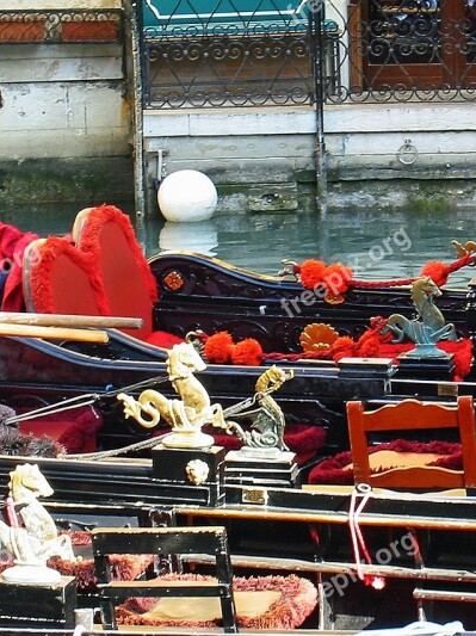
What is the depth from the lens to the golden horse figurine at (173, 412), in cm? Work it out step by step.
Edges: (165, 361), (225, 428)
Real size parallel to the image plane: about 19.3 cm
Apparent size = sqrt((225 - 165)^2 + (428 - 361)^2) = 90 px
Focal length: about 3100 px
Distance = focal length * real size / apparent size = 3100 * 19.3 / 90 = 664.8 cm
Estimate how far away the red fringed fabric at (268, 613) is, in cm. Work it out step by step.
Edges: (116, 607), (315, 609)
Real size parallel to the image plane: about 39.1 cm
Apparent size = sqrt((315 - 116)^2 + (609 - 607)^2) = 199 px
Distance = focal length * real size / apparent size = 3100 * 39.1 / 199 = 609.1 cm
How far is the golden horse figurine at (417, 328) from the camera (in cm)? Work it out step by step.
Edges: (420, 277), (420, 359)
Real size parallel to the image plane: about 23.6 cm
Apparent size = 359 - 277 = 82 px
Distance = focal length * real size / apparent size = 3100 * 23.6 / 82 = 892.2 cm
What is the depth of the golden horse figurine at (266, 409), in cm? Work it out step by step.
Edges: (273, 366), (273, 448)
Real size parallel to the image plane: about 18.4 cm
Apparent size = 448 - 366 = 82 px
Distance = focal length * real size / apparent size = 3100 * 18.4 / 82 = 695.6 cm
